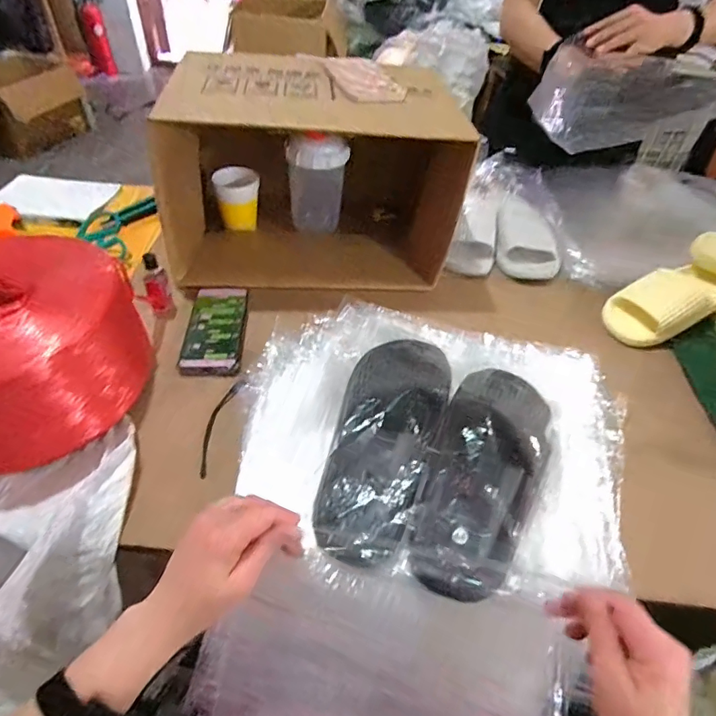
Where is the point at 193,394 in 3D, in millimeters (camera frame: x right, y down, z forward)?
(-218, 49, 631)

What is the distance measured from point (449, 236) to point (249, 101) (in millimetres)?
338

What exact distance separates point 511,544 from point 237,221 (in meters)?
0.650

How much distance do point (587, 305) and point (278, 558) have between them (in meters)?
0.634

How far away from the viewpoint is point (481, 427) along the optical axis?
0.460 m

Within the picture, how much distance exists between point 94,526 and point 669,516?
2.033 feet

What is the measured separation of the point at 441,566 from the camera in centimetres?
40.3

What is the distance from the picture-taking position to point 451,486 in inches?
17.64

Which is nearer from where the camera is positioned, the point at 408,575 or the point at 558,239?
the point at 408,575

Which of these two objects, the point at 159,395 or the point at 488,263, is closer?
the point at 159,395

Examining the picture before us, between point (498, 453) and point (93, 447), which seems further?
point (93, 447)

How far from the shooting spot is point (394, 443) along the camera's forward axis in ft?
1.503

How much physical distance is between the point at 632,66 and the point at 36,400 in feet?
3.282

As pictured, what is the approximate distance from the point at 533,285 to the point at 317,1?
2.256 m

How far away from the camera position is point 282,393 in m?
0.550

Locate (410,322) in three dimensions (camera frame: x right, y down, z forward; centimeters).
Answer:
(7.2, -4.9, 65.9)

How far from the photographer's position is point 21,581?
1.418ft

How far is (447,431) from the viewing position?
0.468 meters

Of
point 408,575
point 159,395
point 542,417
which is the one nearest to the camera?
point 408,575

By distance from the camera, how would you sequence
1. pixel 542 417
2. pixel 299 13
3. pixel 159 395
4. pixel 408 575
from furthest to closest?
pixel 299 13 → pixel 159 395 → pixel 542 417 → pixel 408 575

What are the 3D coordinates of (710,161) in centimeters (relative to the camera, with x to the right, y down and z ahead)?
(112.2, -62.6, 151.4)

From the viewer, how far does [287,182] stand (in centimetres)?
79.9

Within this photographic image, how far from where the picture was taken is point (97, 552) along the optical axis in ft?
1.485
